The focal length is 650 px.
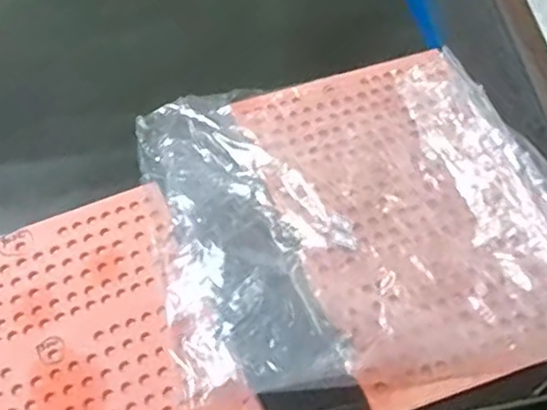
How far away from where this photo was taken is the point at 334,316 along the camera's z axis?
26.53 inches

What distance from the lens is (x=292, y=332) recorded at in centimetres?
65.1

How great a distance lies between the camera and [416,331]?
2.246 ft

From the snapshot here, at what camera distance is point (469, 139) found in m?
0.769

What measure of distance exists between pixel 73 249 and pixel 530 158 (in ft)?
1.667

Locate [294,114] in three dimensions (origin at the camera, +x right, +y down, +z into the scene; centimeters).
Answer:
(2.2, -10.9, 78.4)

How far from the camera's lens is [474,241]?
28.85 inches

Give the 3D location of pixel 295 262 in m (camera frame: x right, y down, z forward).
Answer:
(0.018, 0.057, 0.698)

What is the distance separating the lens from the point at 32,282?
644 millimetres

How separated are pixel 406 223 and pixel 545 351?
0.170m

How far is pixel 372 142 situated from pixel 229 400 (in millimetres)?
337

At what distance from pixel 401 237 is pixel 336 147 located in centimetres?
12.5

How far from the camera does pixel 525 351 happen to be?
2.246 feet

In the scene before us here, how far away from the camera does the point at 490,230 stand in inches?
29.04

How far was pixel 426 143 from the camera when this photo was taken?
78.4 cm

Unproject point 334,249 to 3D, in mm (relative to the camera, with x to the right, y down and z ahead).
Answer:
(60, 45, 711)
